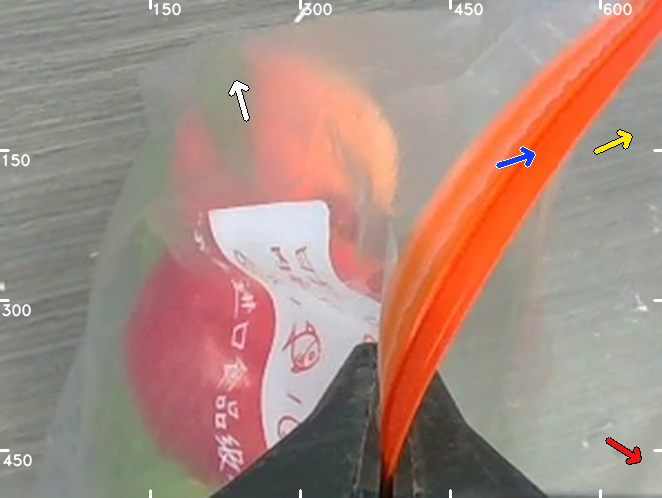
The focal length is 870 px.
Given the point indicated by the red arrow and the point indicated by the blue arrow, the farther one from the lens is the point indicated by the red arrow.
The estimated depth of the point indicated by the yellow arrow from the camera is 37.5 centimetres.
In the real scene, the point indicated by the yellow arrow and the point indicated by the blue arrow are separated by 28.5 centimetres, point to point.
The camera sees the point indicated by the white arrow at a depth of 36.6 centimetres.
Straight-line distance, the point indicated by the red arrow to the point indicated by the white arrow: 22.7 centimetres.
